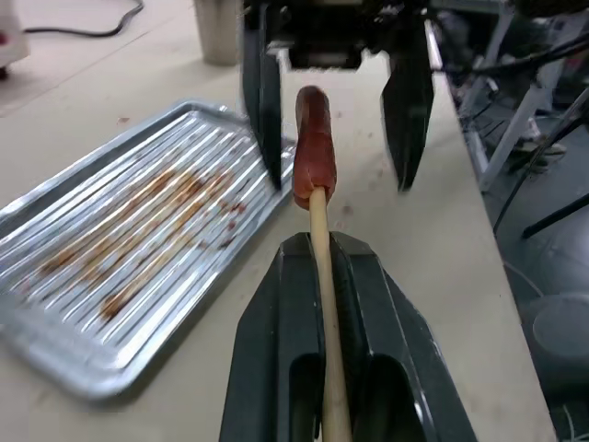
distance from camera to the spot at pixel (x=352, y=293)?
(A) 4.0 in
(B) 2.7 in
(B) 2.7 in
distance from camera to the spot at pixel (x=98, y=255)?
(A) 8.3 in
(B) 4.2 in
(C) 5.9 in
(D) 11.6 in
(A) 8.3 in
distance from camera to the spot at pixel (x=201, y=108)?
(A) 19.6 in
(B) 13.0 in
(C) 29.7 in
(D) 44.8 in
(B) 13.0 in
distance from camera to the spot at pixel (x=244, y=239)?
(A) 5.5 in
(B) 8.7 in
(B) 8.7 in
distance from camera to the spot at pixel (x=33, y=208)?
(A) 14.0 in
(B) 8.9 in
(B) 8.9 in
